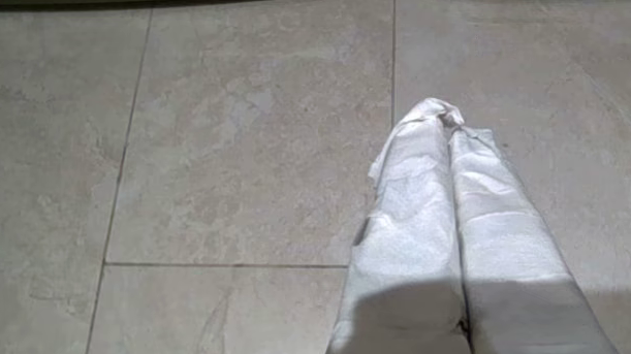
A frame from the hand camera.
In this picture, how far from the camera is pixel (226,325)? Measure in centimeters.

Pixel (226,325) sits about 78.7 cm away.

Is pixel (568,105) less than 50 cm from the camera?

No.

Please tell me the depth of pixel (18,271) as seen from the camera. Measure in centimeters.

Roughly 84.7 cm.

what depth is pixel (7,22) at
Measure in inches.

About 39.3 in.

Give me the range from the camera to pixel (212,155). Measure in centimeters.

87.4 cm from the camera.

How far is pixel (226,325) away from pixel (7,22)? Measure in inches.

approx 21.9 in

